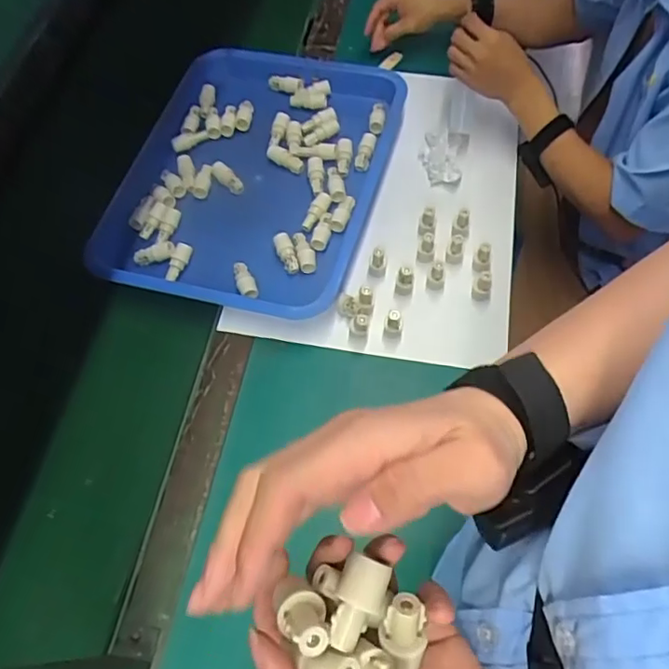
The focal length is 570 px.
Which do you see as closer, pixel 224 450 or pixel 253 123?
pixel 224 450

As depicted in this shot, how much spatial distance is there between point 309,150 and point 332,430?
636 millimetres

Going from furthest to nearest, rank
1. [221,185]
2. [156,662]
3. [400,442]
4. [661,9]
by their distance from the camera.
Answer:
[221,185] > [661,9] > [156,662] > [400,442]

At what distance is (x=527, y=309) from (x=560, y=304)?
5.2cm

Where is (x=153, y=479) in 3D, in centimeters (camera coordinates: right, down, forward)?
(-21.3, 17.0, 66.7)

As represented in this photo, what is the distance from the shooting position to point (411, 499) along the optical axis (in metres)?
0.219

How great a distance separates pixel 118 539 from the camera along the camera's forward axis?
2.098ft

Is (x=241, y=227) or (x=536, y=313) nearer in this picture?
(x=241, y=227)

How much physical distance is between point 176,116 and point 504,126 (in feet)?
1.624

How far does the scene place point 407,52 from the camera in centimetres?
91.6

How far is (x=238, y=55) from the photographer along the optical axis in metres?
0.899

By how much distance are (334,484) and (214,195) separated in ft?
2.092

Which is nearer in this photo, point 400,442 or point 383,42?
point 400,442

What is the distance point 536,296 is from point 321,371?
41.5 centimetres

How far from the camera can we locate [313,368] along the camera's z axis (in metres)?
0.682

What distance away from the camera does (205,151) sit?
841mm

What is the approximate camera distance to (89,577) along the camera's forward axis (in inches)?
24.60

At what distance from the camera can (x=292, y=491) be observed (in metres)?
0.217

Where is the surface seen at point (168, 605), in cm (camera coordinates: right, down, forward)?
(-16.6, 27.0, 56.6)

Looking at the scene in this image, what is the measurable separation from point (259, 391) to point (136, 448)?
158 mm

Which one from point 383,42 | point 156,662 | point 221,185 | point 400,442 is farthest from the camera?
point 383,42

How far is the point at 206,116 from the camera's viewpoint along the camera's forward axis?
0.874 m

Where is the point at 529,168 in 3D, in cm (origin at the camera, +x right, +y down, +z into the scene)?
(27.2, -23.2, 79.1)
